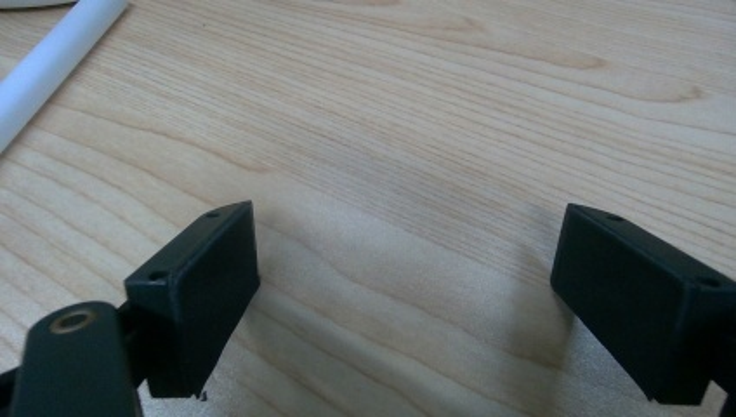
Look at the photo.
Q1. Report the depth value at the surface at (306, 390). Answer in millimeters.
A1. 90

Q2. 160 mm — is the surface at (315, 148) closer than that to the camera?
A2. yes

Q3. From this vantage point, how far off is the surface at (394, 330)? Answer in millimeters.
A3. 97

Q4. Which of these two is further from the camera: the surface at (68, 242), the surface at (150, 61)?
A4. surface at (150, 61)

Q5. what is distance of the surface at (551, 157) to the camera
Answer in millimeters.
A5. 121

